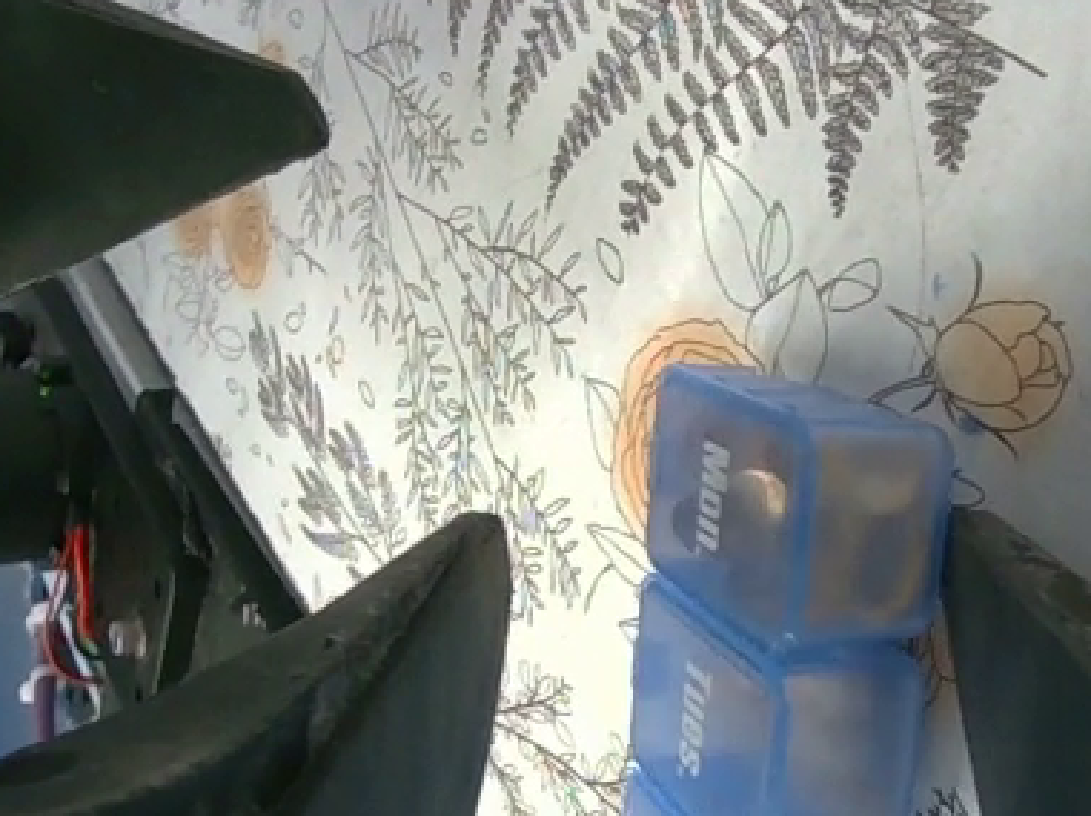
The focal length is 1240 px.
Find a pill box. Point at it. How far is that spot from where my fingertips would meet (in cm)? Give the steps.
Where the fingertips would meet: at (723, 541), depth ≈ 14.9 cm
Pill box: at (797, 476), depth ≈ 13.1 cm
Forward = object depth - fingertip depth = 13.1 - 14.9 = -1.8 cm
Right of the fingertips ≈ 0.8 cm
Down from the fingertips ≈ -0.9 cm
Straight-line distance = √(forward² + right² + down²) = √((-1.8)² + 0.8² + (-0.9)²) = 2.2 cm
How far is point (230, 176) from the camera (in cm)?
20.6
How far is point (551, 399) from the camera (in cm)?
21.7
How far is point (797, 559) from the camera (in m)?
0.132
